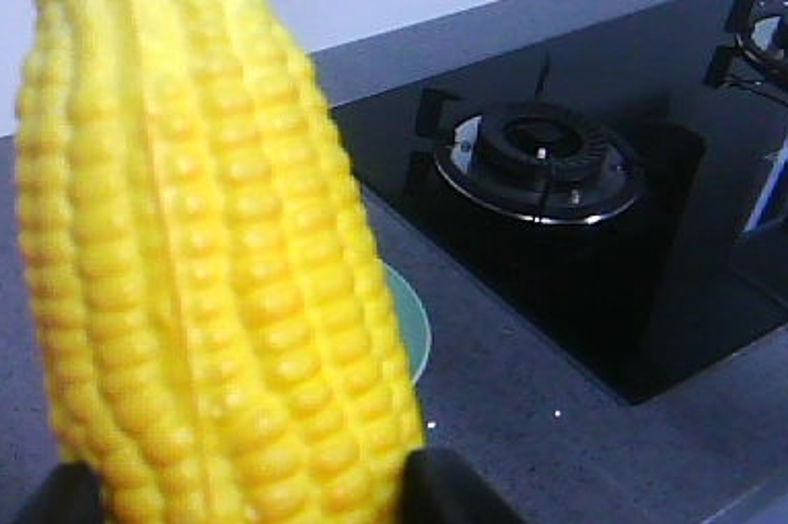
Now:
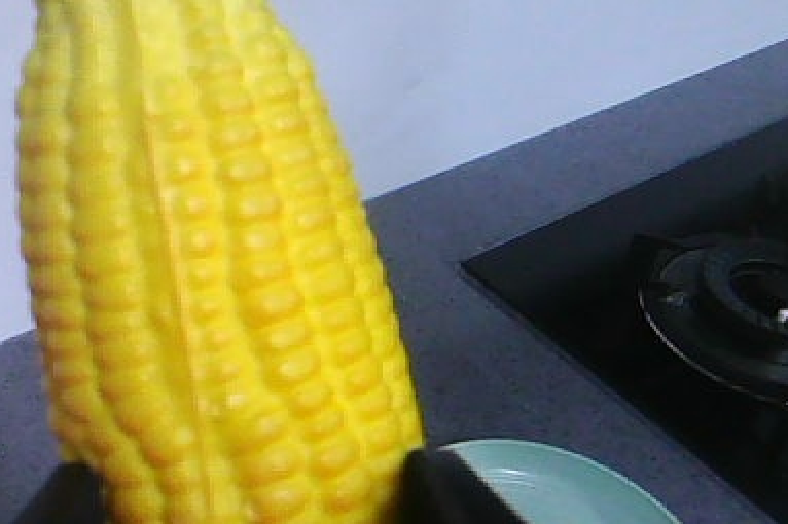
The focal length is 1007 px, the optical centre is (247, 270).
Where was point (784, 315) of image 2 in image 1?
[542, 153]
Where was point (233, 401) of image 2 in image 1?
moved
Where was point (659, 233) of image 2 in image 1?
[466, 103]
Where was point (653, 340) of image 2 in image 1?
[439, 176]
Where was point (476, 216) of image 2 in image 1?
hidden
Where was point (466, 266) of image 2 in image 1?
hidden
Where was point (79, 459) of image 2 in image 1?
on the gripper
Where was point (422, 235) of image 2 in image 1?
hidden
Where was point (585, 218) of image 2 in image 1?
[406, 92]
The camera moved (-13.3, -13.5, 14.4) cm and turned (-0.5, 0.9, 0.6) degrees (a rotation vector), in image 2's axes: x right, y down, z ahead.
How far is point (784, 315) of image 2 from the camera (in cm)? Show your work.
Same point in image 1: (542, 153)
Lens distortion: small
With the camera's turn undone = (542, 153) rotated by (0.5, -0.9, -0.6) degrees = (524, 142)
Disparity in x = 524 - 784 = -260 px
Pixels from centre = 524 - 247 = 277 px
Depth = (focal length * move right - pixels from centre * move ahead) / disparity = (1007 * (-13.3) - 277 * 14.4) / (-260) = (-13393.1 - 3988.8) / (-260) = -17381.9 / (-260) = 66.9 cm
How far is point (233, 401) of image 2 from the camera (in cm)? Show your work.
Same point in image 1: it moved, so can't triangulate
Depth ~ 10.6 cm
